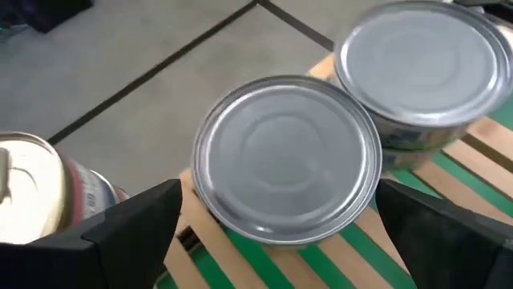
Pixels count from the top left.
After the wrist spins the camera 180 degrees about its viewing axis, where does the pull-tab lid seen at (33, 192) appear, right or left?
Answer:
Right
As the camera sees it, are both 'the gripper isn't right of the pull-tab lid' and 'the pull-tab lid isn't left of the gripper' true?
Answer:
No
